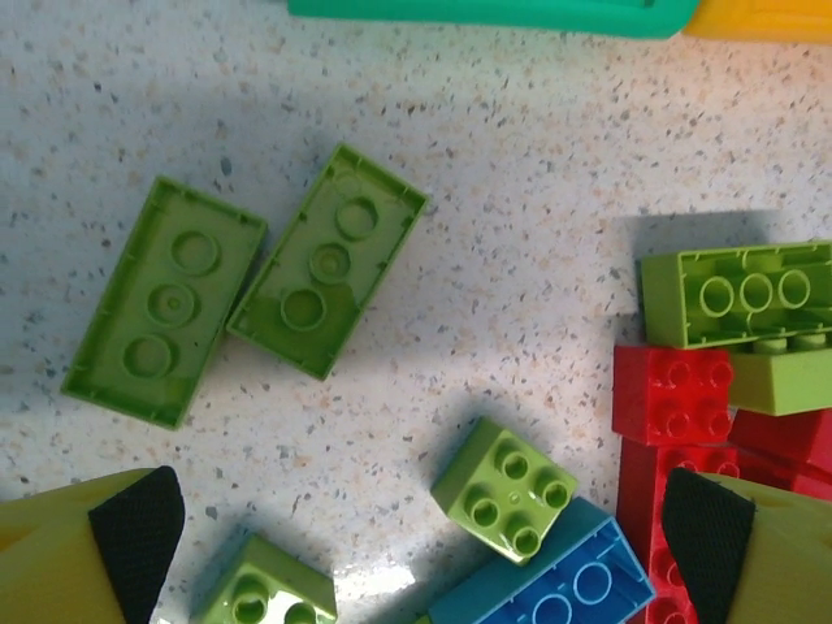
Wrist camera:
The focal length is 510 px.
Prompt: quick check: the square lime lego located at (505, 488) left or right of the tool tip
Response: right

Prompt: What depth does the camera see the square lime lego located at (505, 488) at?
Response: approximately 15.2 centimeters

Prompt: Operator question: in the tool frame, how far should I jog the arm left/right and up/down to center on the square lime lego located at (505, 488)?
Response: right by 2.5 centimeters; down by 4.4 centimeters

